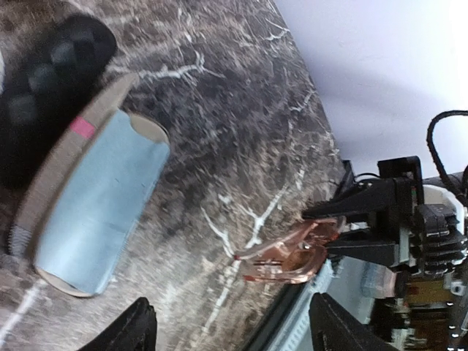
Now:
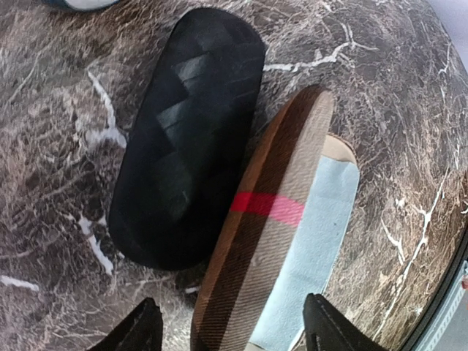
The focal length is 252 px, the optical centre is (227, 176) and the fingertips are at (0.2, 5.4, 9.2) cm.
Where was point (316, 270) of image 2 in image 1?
[121, 218]
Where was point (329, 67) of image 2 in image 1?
[171, 80]
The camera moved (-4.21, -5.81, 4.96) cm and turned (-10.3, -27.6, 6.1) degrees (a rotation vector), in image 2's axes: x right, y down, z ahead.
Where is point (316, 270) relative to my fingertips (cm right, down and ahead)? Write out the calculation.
Match in image 1: (121, 218)
Lens distortion: significant, but it mostly cancels in the depth
With the camera's turn undone = (121, 218) rotated by (10.3, 27.6, -6.1) degrees = (251, 174)
Parallax in y = 174 - 270 = -96 px
Pixels from centre = 174 - 176 = -2 px
Depth = (focal length · move down - pixels from centre · move ahead) / parallax = (252 · (-5.81) - (-2) · 4.96) / (-96) = (-1464.12 - (-9.92)) / (-96) = -1454.2 / (-96) = 15.1 cm
Right of the camera ≈ 5.8 cm
Down from the camera ≈ 6.2 cm
Offset = (right, down, depth) - fingertips = (5.8, 6.2, 15.1) - (0.2, 5.4, 9.2) = (5.6, 0.8, 5.9) cm
Is that point where the fingertips would close? no
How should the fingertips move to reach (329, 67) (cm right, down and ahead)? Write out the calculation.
Match in image 1: (171, 80)
Lens distortion: too large to triangulate
Estimated depth ≈ 19.6 cm
Right of the camera ≈ 9.0 cm
Down from the camera ≈ -9.6 cm
Offset = (right, down, depth) - fingertips = (9.0, -9.6, 19.6) - (0.2, 5.4, 9.2) = (8.8, -15.0, 10.4) cm
Is that point where the fingertips would close? no
